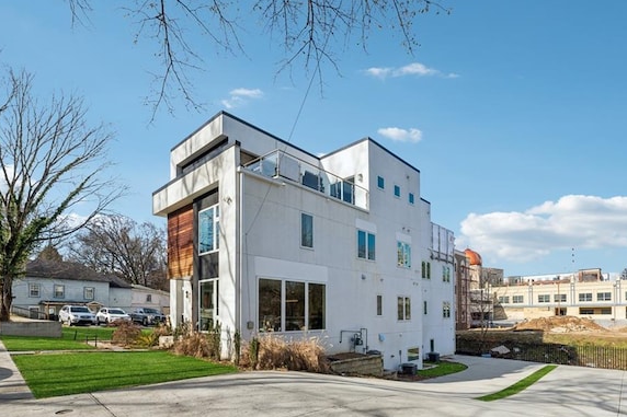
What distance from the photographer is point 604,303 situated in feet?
224

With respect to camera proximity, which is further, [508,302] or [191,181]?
[508,302]

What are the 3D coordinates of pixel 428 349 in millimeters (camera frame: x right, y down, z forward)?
(7544, 9311, 29397)

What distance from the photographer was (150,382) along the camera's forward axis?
9.48 metres

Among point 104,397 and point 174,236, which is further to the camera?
point 174,236

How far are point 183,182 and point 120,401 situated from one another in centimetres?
1066

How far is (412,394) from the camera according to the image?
32.0 feet

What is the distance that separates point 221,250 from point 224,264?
1.66 feet

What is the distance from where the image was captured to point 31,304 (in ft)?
135

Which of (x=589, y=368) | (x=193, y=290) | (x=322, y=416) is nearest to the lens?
(x=322, y=416)

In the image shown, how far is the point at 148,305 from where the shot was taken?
171 ft

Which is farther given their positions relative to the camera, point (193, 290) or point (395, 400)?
point (193, 290)

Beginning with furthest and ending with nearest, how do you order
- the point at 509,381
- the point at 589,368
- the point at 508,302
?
1. the point at 508,302
2. the point at 589,368
3. the point at 509,381

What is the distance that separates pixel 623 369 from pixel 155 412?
32772mm

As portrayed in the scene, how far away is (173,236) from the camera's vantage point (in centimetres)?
1865

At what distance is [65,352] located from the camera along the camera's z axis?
541 inches

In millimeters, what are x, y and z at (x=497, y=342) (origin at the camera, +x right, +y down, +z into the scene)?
(15918, 11592, 38679)

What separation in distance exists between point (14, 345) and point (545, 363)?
3000 centimetres

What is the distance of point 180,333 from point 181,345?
1.45 metres

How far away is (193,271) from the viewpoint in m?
16.5

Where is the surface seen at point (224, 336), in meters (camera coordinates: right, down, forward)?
(-2.76, 3.97, 13.84)

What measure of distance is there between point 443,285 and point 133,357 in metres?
24.2

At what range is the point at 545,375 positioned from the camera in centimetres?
2237
